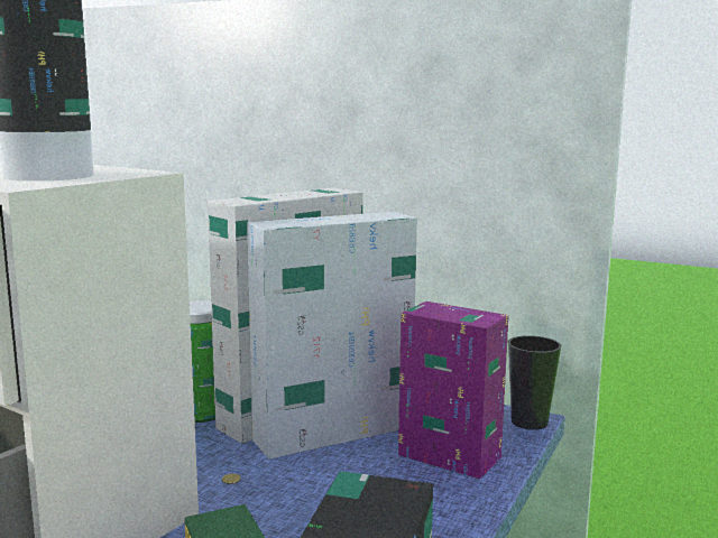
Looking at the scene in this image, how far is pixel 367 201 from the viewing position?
52.37 inches

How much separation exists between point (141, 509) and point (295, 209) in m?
0.388

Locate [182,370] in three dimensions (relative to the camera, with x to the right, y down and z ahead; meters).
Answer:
(-0.170, 0.097, 0.740)

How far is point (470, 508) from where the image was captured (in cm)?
80.2

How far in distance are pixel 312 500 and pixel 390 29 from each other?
774 millimetres

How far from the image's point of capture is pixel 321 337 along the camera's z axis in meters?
0.903

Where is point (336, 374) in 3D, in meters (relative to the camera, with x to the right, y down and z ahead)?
(-0.027, 0.127, 0.922)

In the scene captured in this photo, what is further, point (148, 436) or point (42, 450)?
point (148, 436)

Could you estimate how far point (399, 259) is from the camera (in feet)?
3.051

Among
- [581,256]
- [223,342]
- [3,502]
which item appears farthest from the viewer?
[581,256]

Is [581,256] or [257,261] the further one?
[581,256]

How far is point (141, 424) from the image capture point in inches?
27.84

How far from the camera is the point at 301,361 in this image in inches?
35.30

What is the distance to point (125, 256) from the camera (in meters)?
0.665

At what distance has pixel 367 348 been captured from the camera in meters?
0.935

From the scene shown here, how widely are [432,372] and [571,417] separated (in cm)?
47.3

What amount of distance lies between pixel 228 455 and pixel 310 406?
113mm

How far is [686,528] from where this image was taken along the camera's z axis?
1939mm

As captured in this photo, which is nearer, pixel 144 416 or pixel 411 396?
pixel 144 416

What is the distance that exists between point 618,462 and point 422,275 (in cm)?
130.1

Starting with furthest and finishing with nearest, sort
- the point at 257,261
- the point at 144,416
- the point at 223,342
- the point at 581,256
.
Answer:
the point at 581,256 > the point at 223,342 > the point at 257,261 > the point at 144,416

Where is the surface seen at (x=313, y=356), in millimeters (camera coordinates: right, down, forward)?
(-53, 103, 903)

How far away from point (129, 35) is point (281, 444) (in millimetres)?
945
